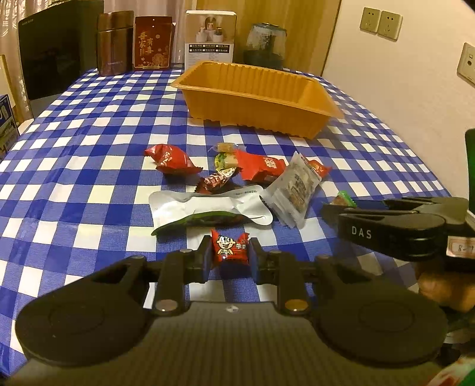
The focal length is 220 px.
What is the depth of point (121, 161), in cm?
25.8
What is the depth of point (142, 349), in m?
0.040
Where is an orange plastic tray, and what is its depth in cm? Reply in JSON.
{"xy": [228, 93], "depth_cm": 29.5}
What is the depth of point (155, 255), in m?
0.176
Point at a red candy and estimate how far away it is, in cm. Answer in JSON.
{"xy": [170, 158], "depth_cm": 22.7}
